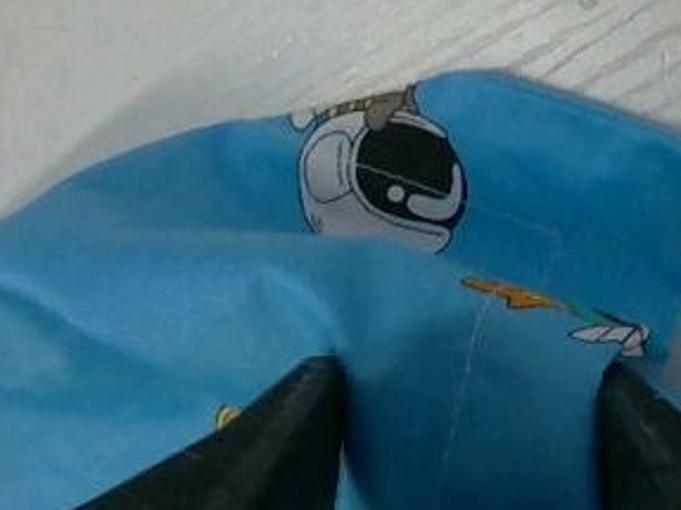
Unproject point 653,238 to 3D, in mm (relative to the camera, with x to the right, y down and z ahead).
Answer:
(58, -3, 168)

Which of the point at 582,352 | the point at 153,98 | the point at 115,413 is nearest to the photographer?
the point at 582,352

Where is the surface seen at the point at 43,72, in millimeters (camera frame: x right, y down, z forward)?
(-70, -44, 232)

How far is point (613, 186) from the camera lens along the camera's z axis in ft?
0.550

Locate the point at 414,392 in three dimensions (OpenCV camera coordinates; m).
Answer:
(0.011, 0.021, 0.140)

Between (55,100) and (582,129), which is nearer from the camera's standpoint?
(582,129)

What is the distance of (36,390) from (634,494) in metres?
0.129

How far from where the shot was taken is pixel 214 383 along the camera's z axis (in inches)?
6.68

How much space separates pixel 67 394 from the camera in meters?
0.192

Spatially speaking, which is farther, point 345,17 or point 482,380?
point 345,17

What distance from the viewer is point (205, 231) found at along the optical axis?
172mm

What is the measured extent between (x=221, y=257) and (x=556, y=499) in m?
0.069

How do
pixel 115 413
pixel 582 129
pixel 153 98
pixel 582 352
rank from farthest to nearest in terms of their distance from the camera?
pixel 153 98 → pixel 115 413 → pixel 582 129 → pixel 582 352

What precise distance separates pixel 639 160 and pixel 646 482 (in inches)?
3.28

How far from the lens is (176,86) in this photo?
0.216m

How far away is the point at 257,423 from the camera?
0.373ft

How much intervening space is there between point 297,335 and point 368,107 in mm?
55

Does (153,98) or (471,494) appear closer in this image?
(471,494)

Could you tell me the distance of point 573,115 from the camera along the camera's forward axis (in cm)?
17.0

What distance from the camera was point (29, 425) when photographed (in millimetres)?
199

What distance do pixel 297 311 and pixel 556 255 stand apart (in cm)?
5.2

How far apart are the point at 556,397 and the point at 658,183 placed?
0.055 m

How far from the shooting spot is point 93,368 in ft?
0.609
